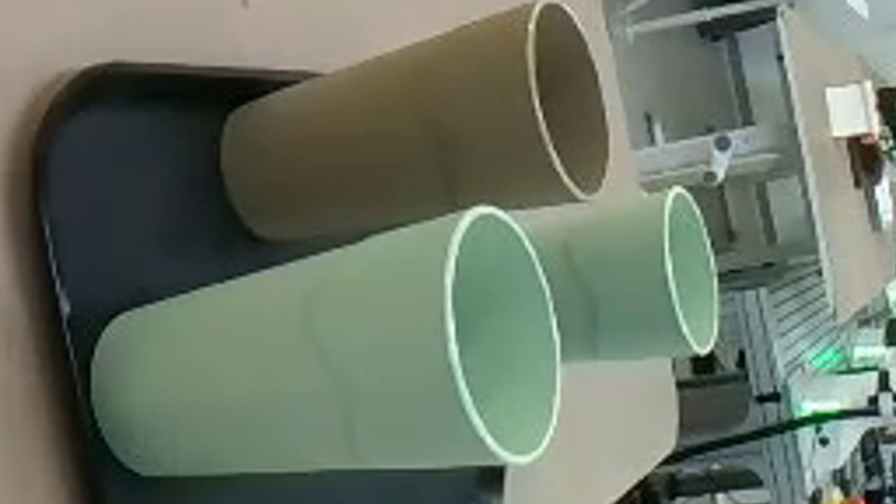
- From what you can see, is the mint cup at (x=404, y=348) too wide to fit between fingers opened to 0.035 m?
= Yes.
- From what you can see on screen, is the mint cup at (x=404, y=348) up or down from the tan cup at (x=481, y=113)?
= down
